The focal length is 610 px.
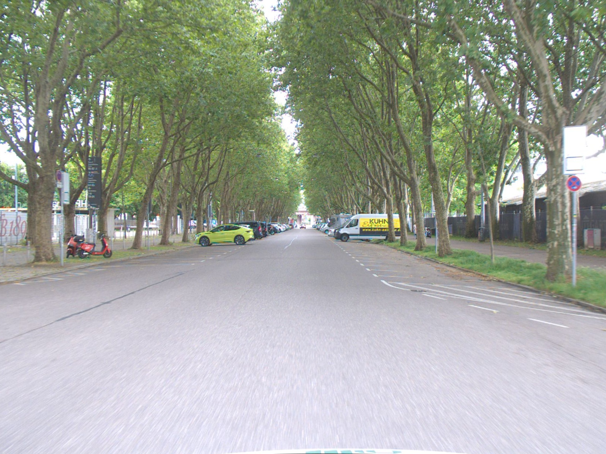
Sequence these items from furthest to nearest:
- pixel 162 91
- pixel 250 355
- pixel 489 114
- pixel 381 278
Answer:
pixel 489 114 > pixel 162 91 > pixel 381 278 > pixel 250 355

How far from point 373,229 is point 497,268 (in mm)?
34523

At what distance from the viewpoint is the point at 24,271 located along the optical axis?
23.1 meters

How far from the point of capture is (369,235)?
58150mm

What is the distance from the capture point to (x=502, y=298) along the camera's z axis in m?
14.6

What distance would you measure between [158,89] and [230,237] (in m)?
17.7

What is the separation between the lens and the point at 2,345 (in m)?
8.32

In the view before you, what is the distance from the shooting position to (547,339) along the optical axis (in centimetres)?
869

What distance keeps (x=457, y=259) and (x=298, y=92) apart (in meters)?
18.4

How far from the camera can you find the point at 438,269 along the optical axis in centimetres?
2503

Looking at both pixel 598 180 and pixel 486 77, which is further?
pixel 598 180

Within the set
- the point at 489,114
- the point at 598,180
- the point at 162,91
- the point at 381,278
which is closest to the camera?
the point at 381,278

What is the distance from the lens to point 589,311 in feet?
40.6

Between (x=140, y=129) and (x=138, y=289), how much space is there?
4417cm

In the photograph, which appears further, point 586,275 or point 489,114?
point 489,114

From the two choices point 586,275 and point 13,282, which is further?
point 13,282

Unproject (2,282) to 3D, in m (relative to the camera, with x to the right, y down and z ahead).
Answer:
(-9.34, 1.64, 19.35)

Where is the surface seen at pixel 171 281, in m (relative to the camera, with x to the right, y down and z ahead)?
(-3.77, 1.49, 17.69)

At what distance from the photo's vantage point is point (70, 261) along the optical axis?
28.8 metres

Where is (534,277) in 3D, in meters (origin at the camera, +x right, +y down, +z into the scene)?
(7.49, 1.56, 19.57)

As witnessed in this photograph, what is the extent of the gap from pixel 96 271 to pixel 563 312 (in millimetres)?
16824

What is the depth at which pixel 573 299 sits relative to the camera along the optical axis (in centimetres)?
1493

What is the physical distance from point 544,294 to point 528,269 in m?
6.14
